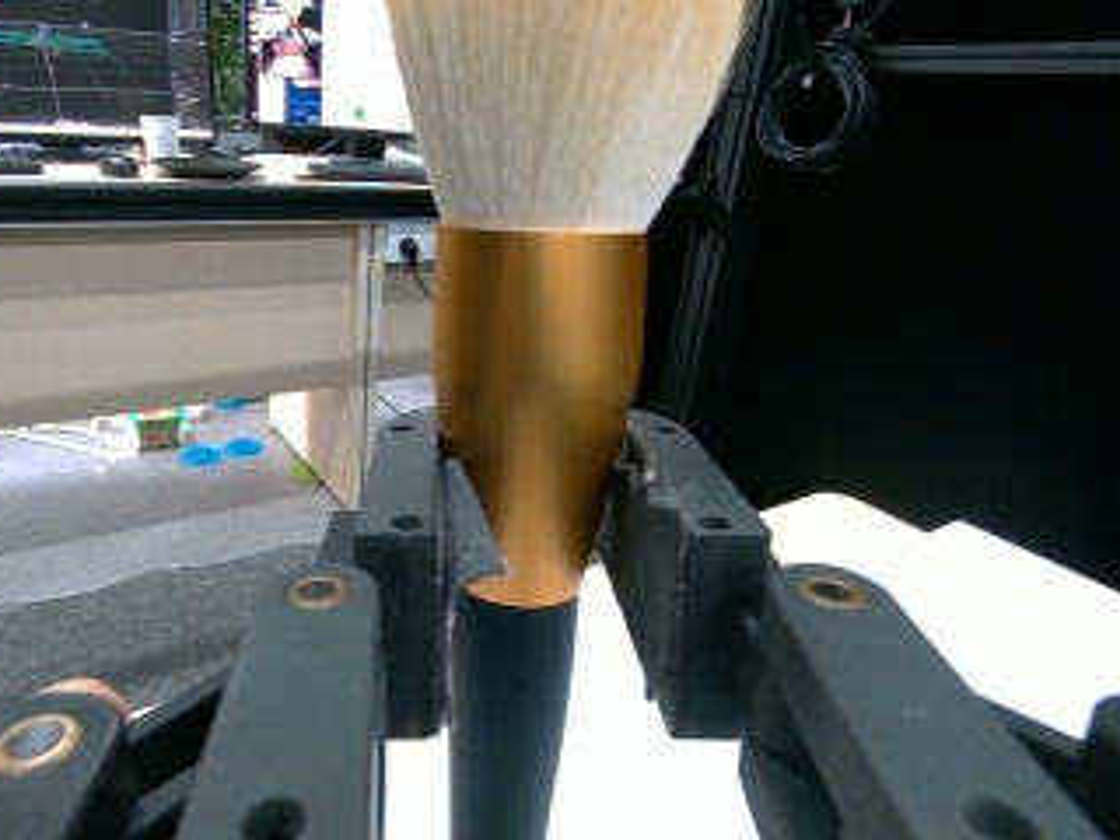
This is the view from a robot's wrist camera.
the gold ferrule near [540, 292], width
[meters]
Somewhere near 0.025 meters.
